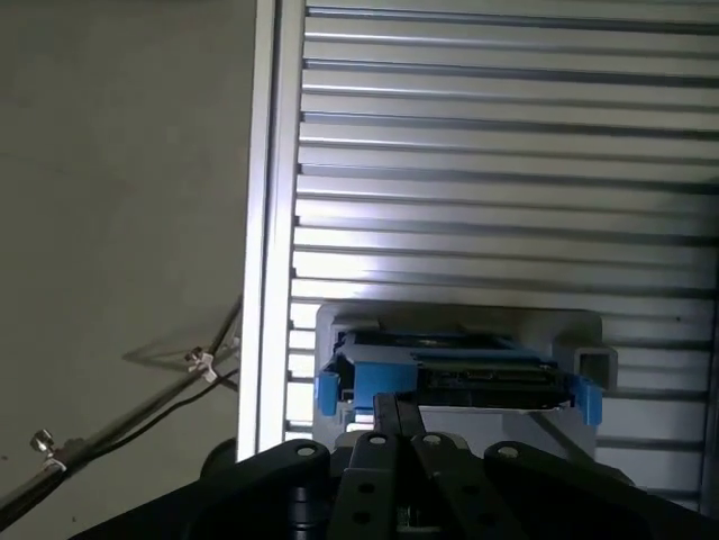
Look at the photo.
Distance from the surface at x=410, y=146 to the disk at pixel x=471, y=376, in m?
Best guess: 0.209 m.
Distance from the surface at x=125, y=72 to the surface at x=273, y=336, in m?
Best guess: 1.149 m.
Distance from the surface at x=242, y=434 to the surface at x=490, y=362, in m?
Best guess: 0.223 m.
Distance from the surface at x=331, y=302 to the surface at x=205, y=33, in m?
Best guess: 1.105 m.
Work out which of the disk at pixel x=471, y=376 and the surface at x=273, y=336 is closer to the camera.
Looks like the disk at pixel x=471, y=376.
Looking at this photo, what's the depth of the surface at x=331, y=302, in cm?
Roughly 34.6 cm.
